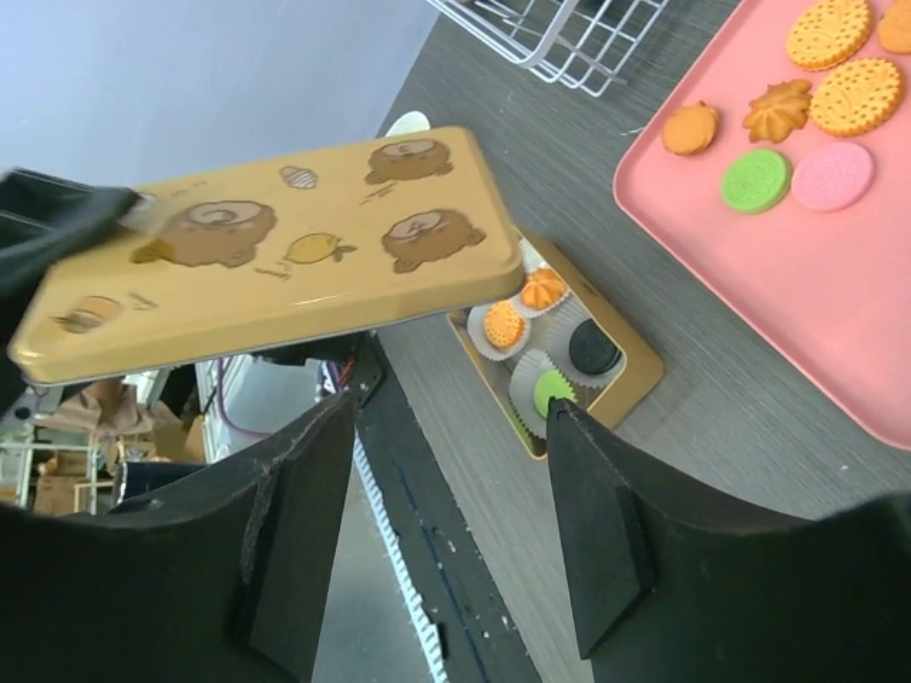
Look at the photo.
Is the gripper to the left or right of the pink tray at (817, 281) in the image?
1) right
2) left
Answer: 2
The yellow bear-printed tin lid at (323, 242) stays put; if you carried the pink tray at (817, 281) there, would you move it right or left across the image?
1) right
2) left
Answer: 2
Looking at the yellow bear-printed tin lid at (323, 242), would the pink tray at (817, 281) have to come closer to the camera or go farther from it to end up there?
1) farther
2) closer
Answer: 2
